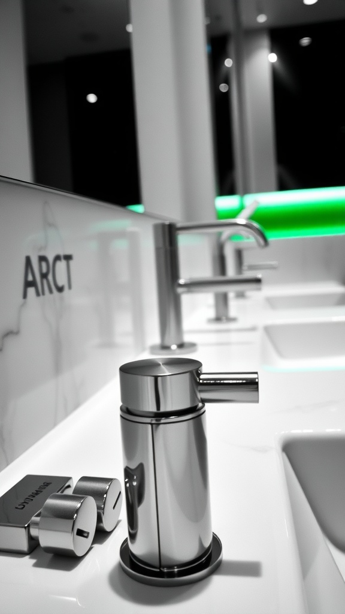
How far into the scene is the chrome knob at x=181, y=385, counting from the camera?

41.7 cm.

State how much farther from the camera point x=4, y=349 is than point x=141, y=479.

13.4 cm.

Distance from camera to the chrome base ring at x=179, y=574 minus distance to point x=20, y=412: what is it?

-15.0 cm.

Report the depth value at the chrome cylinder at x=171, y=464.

42.4 cm.

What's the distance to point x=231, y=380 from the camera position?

43.3 cm.

